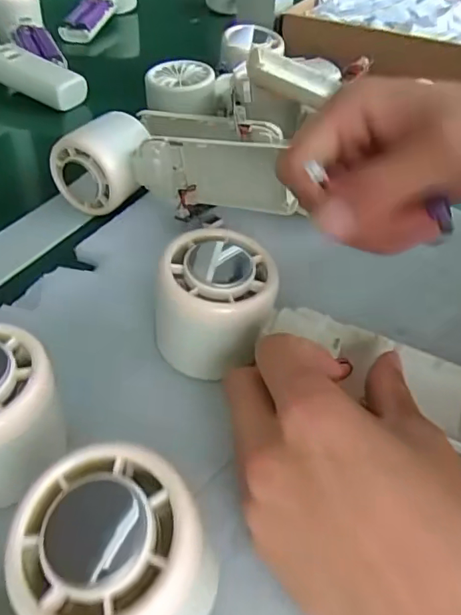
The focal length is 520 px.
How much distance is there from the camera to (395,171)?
19.8 cm

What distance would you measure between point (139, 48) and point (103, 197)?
1.616 ft

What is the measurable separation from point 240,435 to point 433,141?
0.130 meters

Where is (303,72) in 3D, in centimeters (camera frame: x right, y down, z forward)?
(5.2, -16.7, 36.9)

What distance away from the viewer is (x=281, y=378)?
0.181 m

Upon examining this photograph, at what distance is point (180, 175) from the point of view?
34.0 cm

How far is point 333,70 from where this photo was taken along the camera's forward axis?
1.462ft

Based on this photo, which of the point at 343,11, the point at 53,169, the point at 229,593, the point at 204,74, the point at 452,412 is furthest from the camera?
the point at 343,11

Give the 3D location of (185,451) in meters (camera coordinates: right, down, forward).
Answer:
(-0.020, 0.064, 0.229)

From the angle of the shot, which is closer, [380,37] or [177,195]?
[177,195]

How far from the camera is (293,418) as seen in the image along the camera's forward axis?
0.561 feet

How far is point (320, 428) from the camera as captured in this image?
6.63 inches

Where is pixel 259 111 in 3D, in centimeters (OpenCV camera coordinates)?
(1.9, -13.4, 35.5)

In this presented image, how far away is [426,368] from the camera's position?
0.256m

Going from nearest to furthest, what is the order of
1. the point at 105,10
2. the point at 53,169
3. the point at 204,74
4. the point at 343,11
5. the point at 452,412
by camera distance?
the point at 452,412
the point at 53,169
the point at 204,74
the point at 343,11
the point at 105,10

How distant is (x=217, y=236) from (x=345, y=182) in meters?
0.070

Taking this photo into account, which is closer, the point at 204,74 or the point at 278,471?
the point at 278,471

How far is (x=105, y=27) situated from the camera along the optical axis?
66.0 cm

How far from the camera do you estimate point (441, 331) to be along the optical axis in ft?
0.950

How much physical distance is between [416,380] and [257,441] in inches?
4.24

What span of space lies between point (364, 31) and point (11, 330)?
0.386 metres

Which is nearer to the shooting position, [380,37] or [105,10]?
[380,37]

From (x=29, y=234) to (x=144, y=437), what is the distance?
0.611 feet
